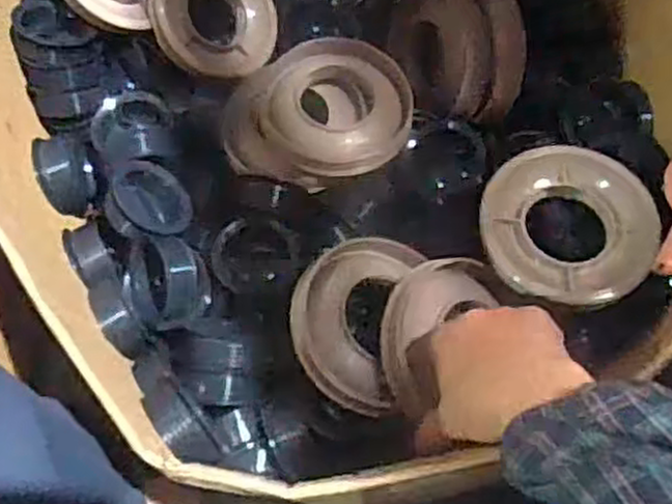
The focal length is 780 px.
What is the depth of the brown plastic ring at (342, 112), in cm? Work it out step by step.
Opposite edges: (259, 111), (413, 111)
Real span ≈ 13.0 cm
Apparent span = 413 - 259 = 154 px
Distance from the camera = focal length * real span / apparent span = 780 * 13.0 / 154 = 65.8 cm
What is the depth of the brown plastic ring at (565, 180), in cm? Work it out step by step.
Opposite edges: (479, 225), (661, 225)
Real span ≈ 13.3 cm
Apparent span = 661 - 479 = 182 px
Distance from the camera = focal length * real span / apparent span = 780 * 13.3 / 182 = 57.0 cm
